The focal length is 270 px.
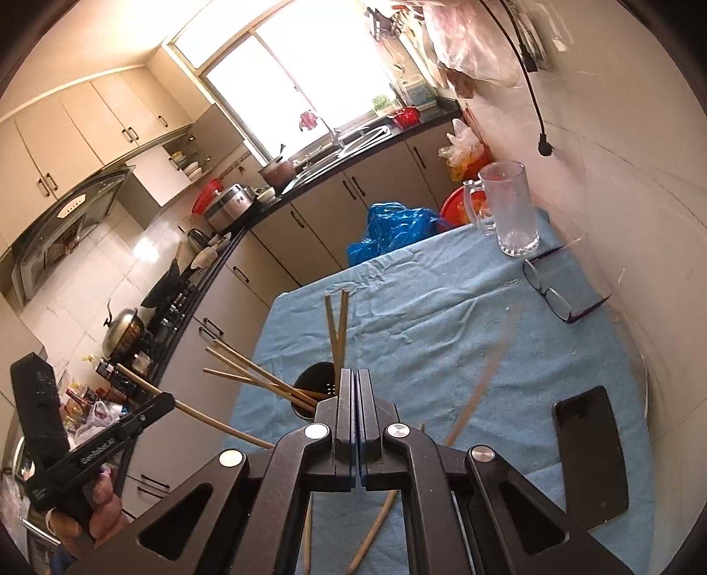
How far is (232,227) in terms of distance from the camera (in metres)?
1.584

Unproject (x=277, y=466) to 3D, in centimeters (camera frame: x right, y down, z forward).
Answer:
(-2.0, 4.5, 6.4)

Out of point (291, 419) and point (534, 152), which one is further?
point (534, 152)

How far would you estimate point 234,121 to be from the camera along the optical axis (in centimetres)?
156.8

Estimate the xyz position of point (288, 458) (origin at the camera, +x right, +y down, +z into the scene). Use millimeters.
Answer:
(-17, 44, 68)

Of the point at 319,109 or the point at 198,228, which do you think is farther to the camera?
the point at 198,228

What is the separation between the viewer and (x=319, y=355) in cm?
51.2

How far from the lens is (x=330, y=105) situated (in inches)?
60.10

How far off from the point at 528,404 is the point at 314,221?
149.7 centimetres

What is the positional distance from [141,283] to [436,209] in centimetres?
182.9

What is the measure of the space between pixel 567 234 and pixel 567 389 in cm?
53.4

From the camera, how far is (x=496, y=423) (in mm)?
265

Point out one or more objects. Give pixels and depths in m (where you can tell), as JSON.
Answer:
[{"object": "blurred chopstick", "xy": [481, 385], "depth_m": 0.309}, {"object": "glass mug", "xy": [508, 208]}, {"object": "holder", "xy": [309, 381], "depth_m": 0.351}, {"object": "black phone", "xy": [592, 451]}]

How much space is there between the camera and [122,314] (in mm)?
971

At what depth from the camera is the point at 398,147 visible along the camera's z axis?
1.186 metres

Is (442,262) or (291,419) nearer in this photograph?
(291,419)

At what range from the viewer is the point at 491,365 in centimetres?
31.8

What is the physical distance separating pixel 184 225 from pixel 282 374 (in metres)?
1.799
